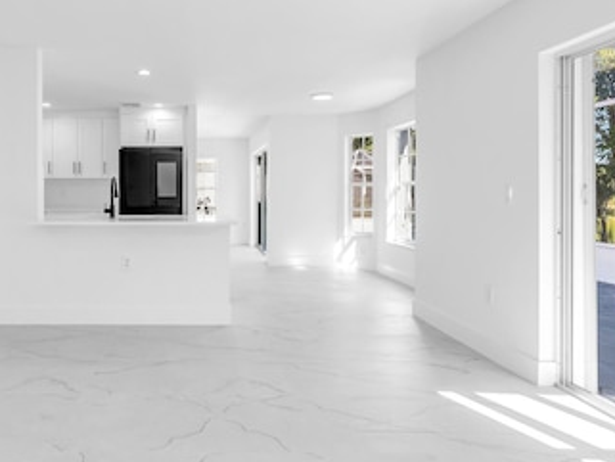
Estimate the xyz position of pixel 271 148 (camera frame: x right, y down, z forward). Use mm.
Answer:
(-580, -1246, 8977)

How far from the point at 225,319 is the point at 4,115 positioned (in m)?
2.54

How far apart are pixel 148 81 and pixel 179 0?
2.61 meters

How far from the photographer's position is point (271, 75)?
238 inches

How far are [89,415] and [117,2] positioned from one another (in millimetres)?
2476

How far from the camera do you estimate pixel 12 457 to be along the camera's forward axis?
2358mm

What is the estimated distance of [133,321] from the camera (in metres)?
4.99

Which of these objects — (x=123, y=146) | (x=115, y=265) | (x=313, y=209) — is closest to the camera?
(x=115, y=265)

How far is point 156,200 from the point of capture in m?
7.65

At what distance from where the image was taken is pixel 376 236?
8841 mm

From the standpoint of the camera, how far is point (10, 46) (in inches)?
177

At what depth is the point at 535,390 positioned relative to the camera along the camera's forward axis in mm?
3768

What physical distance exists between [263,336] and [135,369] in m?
1.27

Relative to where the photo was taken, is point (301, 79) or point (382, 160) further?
point (382, 160)

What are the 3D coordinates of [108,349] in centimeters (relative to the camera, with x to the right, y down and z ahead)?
(-142, 85, 411)

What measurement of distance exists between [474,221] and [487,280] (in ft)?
1.44

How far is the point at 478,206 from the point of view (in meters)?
4.53

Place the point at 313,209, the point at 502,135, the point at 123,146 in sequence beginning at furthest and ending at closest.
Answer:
the point at 313,209, the point at 123,146, the point at 502,135

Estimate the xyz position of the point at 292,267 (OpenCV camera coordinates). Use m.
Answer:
(-0.27, 0.53, 9.03)

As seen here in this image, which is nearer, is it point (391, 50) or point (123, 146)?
point (391, 50)

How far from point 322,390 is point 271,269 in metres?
5.39

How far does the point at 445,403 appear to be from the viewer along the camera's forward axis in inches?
134

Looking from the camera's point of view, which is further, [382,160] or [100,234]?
[382,160]
